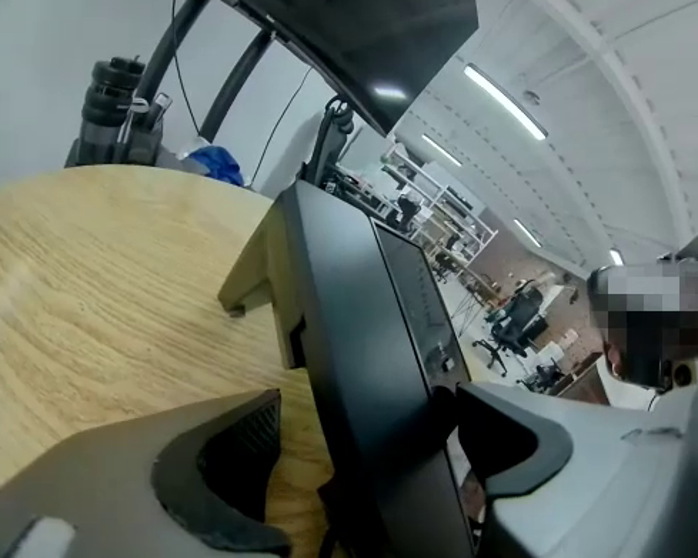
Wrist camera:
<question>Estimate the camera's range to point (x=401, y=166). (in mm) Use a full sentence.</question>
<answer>Point (x=401, y=166) has a depth from the camera of 3768 mm.</answer>
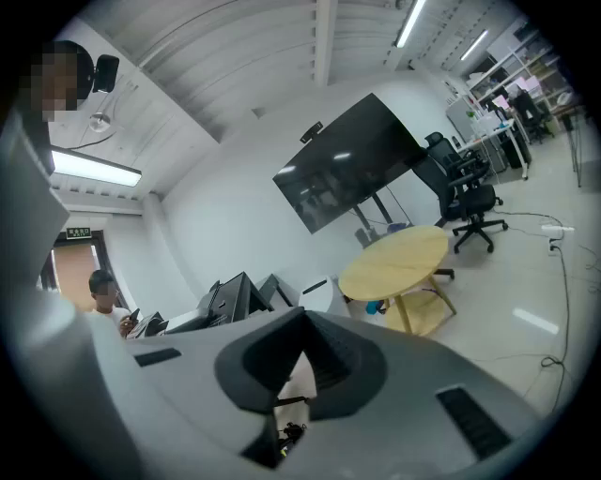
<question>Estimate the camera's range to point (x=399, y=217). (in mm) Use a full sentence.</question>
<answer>Point (x=399, y=217) has a depth from the camera of 1532 mm.</answer>
